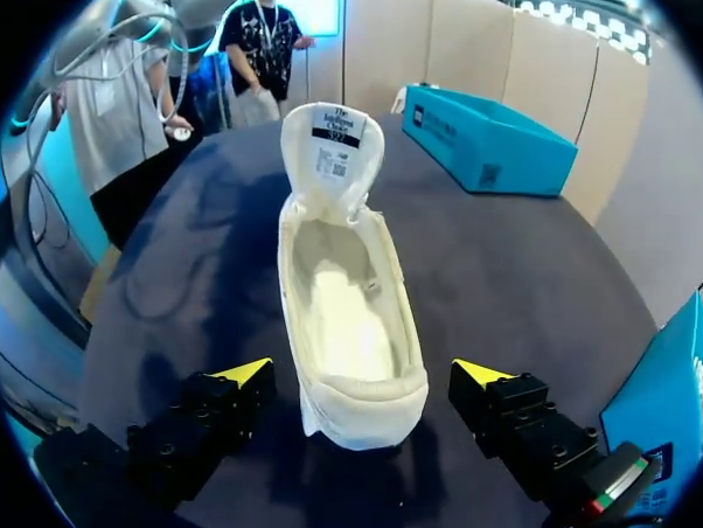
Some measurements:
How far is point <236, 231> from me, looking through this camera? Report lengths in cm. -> 32.0
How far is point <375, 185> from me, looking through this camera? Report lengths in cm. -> 39.6
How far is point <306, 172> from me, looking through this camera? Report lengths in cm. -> 16.9
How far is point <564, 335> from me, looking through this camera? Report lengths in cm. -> 20.0
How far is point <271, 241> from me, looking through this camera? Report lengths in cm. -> 30.4
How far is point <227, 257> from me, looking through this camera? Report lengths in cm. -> 28.7
